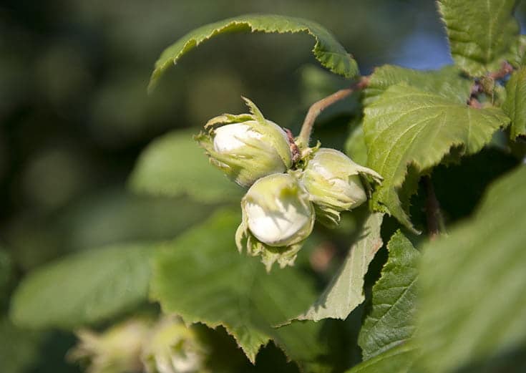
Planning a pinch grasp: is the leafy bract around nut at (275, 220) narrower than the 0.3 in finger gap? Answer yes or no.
no

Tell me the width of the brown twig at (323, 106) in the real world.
roughly 0.1 in

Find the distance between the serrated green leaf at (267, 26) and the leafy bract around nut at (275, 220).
roughly 2.2 in

